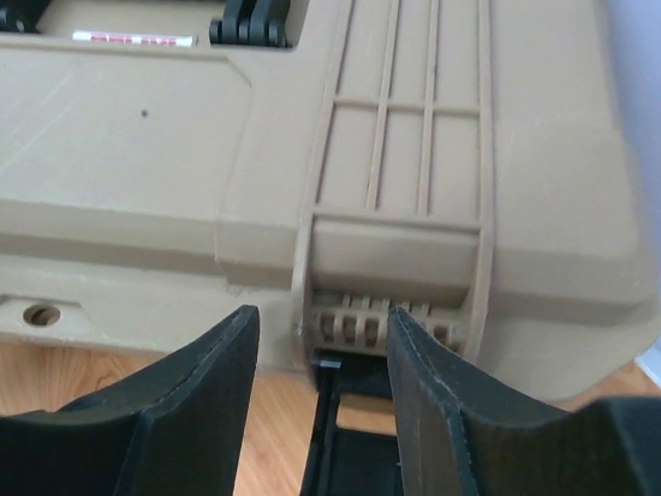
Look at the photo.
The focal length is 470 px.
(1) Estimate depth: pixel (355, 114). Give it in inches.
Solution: 6.8 in
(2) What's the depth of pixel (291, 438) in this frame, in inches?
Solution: 12.8 in
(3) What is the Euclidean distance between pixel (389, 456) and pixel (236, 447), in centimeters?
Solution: 9.0 cm
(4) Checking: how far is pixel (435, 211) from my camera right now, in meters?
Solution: 0.151 m
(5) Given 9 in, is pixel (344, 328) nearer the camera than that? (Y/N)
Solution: Y
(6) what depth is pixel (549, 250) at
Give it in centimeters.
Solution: 14.4 cm
